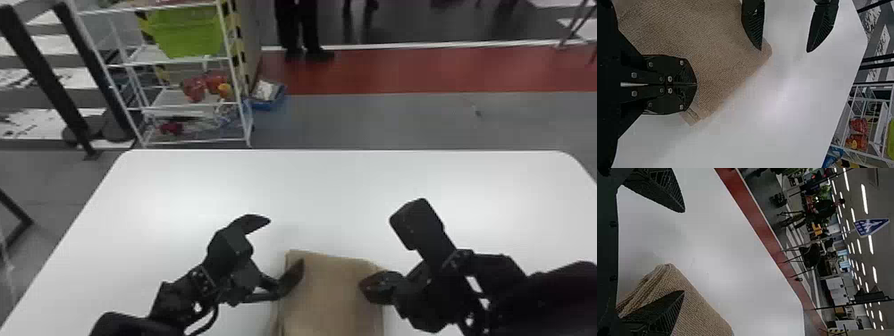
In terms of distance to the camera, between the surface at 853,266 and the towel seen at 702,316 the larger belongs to the surface at 853,266.
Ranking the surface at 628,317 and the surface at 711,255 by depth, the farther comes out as the surface at 711,255.
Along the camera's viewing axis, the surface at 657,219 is 0.234 m out.
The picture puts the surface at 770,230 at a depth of 3.284 m.
